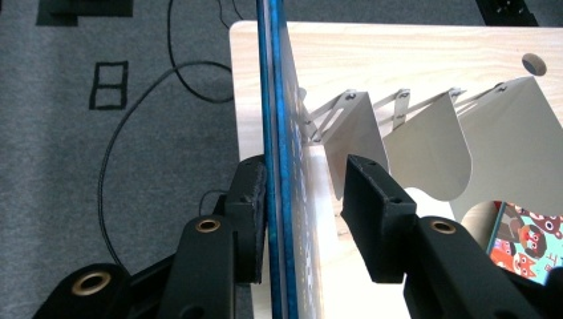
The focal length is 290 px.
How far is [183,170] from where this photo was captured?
994 mm

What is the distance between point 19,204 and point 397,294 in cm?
109.4

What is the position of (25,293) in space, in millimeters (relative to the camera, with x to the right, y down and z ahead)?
(-731, 381, 820)

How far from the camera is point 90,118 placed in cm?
99.8

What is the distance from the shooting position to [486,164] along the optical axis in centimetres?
34.2

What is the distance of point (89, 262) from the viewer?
0.869 meters

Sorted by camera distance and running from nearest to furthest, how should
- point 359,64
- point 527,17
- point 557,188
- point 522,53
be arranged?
point 557,188 → point 359,64 → point 522,53 → point 527,17

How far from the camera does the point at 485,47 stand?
52.1 centimetres

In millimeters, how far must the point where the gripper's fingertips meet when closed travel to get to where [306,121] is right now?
195

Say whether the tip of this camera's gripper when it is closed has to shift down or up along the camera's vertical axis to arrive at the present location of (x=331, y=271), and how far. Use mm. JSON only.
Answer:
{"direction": "down", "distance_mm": 131}

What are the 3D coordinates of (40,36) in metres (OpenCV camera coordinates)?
(-0.896, -0.458, 1.063)

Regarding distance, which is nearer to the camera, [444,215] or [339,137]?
[339,137]

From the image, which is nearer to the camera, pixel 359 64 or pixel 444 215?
pixel 444 215

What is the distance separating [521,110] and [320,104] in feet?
0.765

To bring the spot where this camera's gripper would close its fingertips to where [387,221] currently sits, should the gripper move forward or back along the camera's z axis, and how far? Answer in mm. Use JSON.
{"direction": "back", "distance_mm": 38}

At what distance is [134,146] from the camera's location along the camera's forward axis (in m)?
0.992

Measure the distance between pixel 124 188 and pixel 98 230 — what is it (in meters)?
0.148

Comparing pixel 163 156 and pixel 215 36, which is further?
pixel 215 36

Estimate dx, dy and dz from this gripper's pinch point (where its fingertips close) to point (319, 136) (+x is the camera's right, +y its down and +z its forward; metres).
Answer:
(0.036, -0.036, 0.236)

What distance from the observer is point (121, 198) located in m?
0.937

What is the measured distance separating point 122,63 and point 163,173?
466 millimetres

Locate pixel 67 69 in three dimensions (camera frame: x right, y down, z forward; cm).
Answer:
(-78.0, -32.7, 103.9)

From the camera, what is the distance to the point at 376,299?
0.355m

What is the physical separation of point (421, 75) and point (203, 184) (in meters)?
0.751

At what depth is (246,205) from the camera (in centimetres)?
7.2

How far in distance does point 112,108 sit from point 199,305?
1.156m

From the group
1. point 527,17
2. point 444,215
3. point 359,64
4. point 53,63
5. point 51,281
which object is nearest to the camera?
point 444,215
